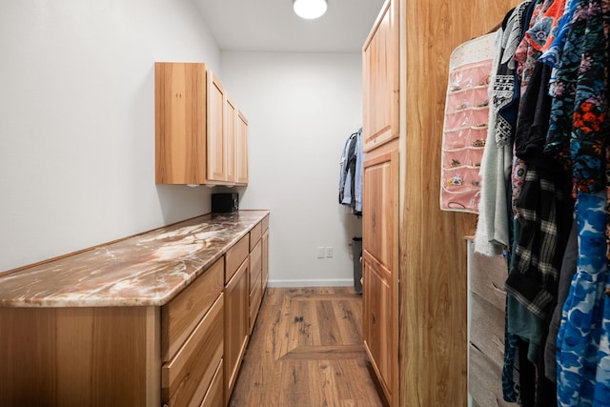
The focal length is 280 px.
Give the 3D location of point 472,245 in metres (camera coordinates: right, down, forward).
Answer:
(0.73, 0.18, 1.22)

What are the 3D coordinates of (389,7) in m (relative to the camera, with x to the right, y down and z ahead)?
(0.43, -1.00, 1.42)

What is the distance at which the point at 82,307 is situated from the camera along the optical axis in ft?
2.35

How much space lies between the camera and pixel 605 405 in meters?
0.53

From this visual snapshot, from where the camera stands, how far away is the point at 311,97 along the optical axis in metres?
3.44

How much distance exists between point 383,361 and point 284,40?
3.23 m

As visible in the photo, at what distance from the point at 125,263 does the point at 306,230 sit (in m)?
2.54

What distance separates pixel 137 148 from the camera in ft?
5.32

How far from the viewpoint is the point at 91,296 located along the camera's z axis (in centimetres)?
72

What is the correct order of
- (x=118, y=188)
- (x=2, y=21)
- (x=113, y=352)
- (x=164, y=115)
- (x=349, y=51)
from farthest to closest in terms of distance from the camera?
(x=349, y=51) > (x=164, y=115) > (x=118, y=188) > (x=2, y=21) > (x=113, y=352)

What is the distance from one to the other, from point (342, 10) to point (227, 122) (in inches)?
60.6

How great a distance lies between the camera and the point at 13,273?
92 cm

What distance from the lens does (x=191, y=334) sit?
0.92 meters

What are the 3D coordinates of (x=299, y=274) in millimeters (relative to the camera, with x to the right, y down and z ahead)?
(-65, 880, 3475)

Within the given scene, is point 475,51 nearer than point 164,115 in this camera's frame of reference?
Yes

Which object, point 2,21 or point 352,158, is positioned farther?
point 352,158

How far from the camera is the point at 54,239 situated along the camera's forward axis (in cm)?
108

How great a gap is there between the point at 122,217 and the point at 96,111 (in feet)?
1.77

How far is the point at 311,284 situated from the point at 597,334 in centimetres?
304

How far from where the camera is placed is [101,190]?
1323 millimetres

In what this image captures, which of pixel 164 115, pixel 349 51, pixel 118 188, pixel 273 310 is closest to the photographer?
pixel 118 188

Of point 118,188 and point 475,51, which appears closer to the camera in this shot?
point 475,51

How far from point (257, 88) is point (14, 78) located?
271 centimetres
